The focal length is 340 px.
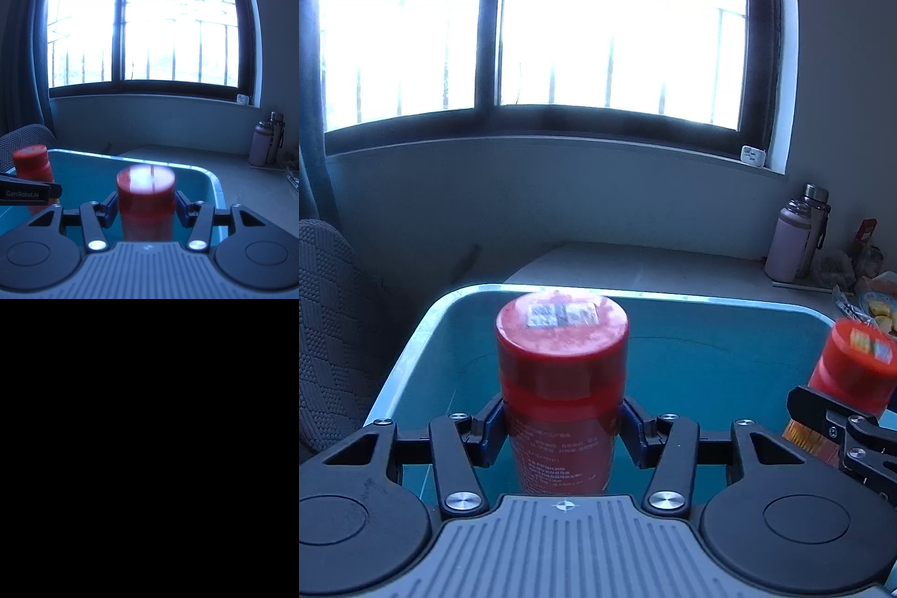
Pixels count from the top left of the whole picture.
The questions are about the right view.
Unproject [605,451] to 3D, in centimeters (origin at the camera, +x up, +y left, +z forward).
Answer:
(-5.8, -0.4, 12.5)

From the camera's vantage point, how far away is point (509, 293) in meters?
0.23

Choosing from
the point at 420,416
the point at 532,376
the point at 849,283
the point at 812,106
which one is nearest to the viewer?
the point at 532,376

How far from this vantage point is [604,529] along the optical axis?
5.2 centimetres

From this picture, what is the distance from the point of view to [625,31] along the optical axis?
688 millimetres

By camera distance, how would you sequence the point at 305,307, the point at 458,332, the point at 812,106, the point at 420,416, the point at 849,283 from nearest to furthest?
the point at 420,416 < the point at 458,332 < the point at 305,307 < the point at 812,106 < the point at 849,283

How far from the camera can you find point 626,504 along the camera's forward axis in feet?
0.19

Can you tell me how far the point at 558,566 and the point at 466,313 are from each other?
0.20 metres

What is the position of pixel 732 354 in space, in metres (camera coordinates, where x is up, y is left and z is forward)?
(-0.043, -0.108, 0.261)

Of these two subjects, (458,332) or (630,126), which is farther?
(630,126)

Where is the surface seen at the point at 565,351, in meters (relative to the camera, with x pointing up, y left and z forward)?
(-0.015, 0.009, 0.101)

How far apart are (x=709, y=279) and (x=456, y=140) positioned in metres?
0.62

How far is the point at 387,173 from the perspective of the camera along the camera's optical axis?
67.2 centimetres

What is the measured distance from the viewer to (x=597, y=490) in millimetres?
134

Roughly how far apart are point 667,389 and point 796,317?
12.4 cm

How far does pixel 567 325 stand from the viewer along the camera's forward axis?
112 mm

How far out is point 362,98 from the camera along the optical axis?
67.2 cm

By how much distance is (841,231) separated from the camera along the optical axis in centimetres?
77.1

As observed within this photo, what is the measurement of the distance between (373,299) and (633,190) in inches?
25.37

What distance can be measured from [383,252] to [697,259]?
782 mm

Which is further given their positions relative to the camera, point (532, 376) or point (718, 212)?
point (718, 212)

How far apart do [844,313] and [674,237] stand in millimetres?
446

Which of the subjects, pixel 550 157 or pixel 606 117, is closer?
pixel 550 157
